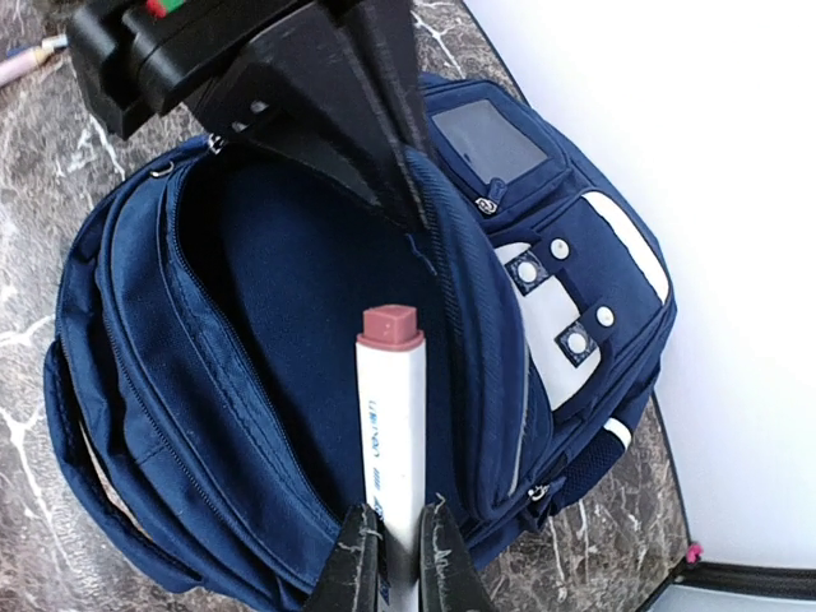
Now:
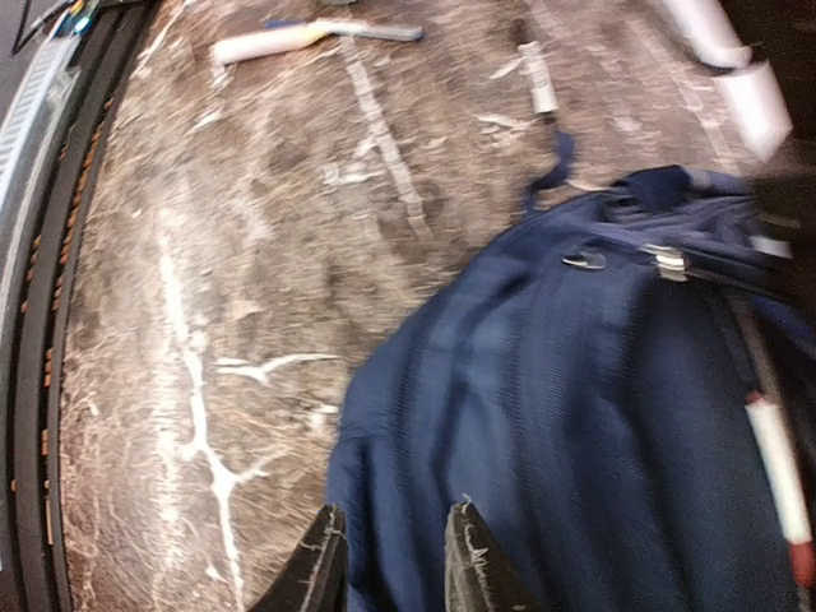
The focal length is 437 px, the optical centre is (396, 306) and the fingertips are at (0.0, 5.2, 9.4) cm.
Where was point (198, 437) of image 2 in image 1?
out of view
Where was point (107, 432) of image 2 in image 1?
out of view
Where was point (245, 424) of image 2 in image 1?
[22, 381]
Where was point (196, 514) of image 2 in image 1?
[6, 466]
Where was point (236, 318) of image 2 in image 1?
[3, 301]
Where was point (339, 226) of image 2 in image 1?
[68, 207]
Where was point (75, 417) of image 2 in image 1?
out of view
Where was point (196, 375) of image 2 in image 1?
out of view
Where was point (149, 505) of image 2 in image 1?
out of view
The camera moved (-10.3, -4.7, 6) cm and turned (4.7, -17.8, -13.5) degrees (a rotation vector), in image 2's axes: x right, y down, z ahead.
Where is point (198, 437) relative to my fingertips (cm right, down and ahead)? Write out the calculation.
Match in image 1: out of view, so can't triangulate
Estimated depth ~ 22.8 cm
Right of the camera ~ -11.5 cm
Down from the camera ~ 7.6 cm
Offset = (right, down, depth) - fingertips = (-11.5, 7.6, 22.8) - (0.0, 5.2, 9.4) = (-11.5, 2.4, 13.4) cm
Between the fingers? no
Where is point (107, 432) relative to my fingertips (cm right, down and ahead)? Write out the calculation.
Match in image 1: out of view, so can't triangulate
Estimated depth ~ 21.7 cm
Right of the camera ~ -17.5 cm
Down from the camera ~ 7.6 cm
Offset = (right, down, depth) - fingertips = (-17.5, 7.6, 21.7) - (0.0, 5.2, 9.4) = (-17.5, 2.4, 12.3) cm
Between the fingers? no
